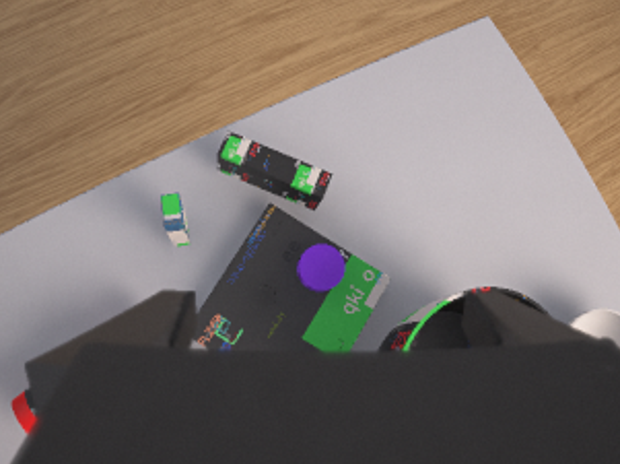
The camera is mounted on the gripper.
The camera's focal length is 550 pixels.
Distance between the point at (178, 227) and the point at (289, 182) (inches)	4.0
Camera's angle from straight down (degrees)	15
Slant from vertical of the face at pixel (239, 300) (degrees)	90
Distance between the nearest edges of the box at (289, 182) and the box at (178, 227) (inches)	2.0
